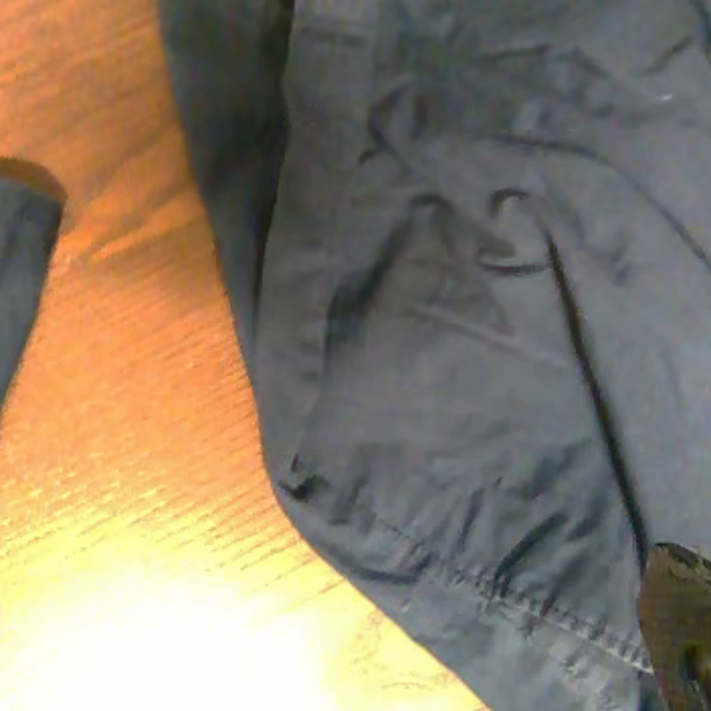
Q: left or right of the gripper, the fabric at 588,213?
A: The fabric at 588,213 is positioned to the gripper's right.
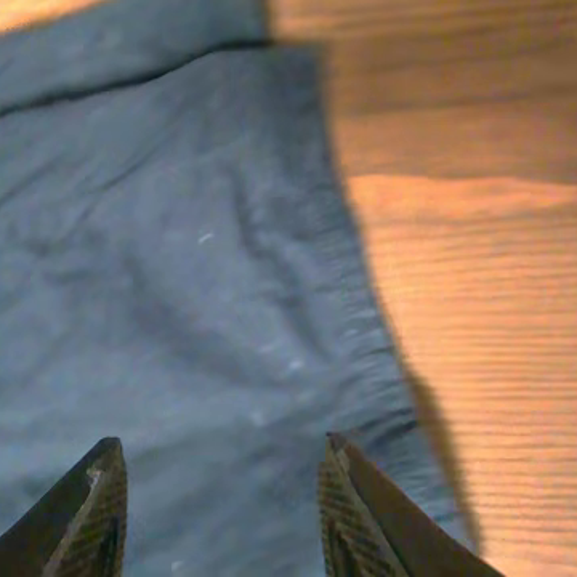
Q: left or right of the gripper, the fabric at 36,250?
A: The fabric at 36,250 is positioned to the gripper's left.
